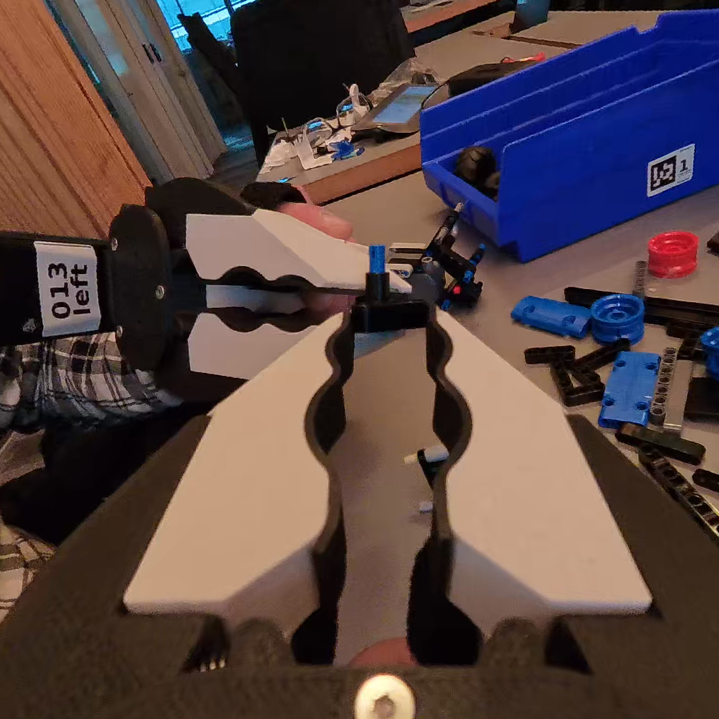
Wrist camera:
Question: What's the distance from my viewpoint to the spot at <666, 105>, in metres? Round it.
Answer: Approx. 0.35 metres.

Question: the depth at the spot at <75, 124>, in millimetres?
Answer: Approx. 625 millimetres.

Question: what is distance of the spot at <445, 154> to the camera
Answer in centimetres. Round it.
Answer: Approx. 54 centimetres.

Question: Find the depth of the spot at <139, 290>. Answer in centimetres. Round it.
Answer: Approx. 23 centimetres.

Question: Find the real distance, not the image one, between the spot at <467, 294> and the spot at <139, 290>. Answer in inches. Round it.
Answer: Approx. 9 inches.

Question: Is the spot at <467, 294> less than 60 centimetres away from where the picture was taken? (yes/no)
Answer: Yes.

